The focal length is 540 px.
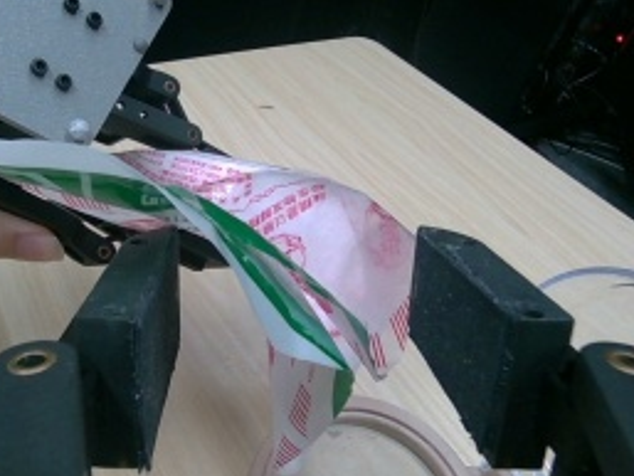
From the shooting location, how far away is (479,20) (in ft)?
4.952

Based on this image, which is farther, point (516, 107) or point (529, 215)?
point (516, 107)

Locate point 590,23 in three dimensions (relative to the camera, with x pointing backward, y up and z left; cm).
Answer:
(-181.9, 68.8, -86.7)

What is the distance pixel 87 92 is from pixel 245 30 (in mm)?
1315

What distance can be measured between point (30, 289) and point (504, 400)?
0.997ft

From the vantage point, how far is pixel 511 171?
51.9 centimetres

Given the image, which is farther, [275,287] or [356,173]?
[356,173]

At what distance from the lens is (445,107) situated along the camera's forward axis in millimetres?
585

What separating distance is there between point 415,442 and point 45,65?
172 millimetres

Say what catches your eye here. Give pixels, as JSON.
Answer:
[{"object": "clear jar", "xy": [358, 467]}]

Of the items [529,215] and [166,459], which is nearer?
[166,459]

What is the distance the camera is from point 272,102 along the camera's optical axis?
0.519 meters

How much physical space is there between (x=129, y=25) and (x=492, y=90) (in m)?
1.587

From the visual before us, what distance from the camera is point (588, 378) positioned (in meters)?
0.067

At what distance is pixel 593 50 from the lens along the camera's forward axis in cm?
184.6

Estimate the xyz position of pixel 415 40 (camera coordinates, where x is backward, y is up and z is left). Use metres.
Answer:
(-1.585, 0.570, -0.279)

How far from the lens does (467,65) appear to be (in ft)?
5.171

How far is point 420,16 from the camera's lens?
5.068ft
